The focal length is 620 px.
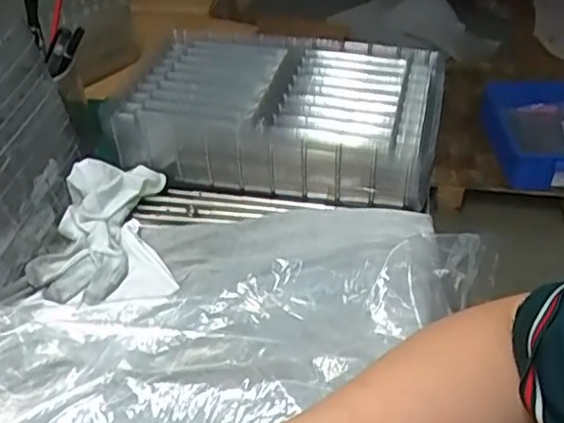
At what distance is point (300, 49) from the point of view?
0.63 metres

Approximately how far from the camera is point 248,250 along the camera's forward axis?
484 millimetres

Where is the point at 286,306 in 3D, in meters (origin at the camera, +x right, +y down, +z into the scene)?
(0.003, 0.065, 0.425)

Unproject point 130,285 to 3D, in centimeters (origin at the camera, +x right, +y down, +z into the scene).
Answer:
(-11.4, 5.5, 46.1)

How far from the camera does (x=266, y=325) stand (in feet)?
1.37

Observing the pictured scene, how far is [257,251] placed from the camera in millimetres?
482

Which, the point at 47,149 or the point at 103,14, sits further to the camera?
the point at 103,14

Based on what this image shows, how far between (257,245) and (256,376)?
0.12m

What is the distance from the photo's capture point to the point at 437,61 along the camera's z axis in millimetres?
630

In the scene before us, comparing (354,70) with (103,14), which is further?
(103,14)

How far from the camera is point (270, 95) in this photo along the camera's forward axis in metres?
0.56

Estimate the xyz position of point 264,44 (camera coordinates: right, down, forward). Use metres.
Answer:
(-0.019, -0.182, 0.670)

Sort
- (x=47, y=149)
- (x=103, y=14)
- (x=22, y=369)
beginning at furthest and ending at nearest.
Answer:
(x=103, y=14) → (x=47, y=149) → (x=22, y=369)

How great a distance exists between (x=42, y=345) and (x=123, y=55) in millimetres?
526

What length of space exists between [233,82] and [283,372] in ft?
0.96

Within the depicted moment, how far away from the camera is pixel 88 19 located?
2.554ft

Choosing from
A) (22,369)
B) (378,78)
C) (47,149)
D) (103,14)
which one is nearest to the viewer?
(22,369)

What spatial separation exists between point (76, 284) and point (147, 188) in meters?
0.11

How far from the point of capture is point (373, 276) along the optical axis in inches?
17.51

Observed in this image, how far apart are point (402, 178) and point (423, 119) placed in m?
0.06

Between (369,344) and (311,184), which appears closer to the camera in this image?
(369,344)

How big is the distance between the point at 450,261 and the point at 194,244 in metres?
0.20

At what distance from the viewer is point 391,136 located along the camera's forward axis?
1.674 ft
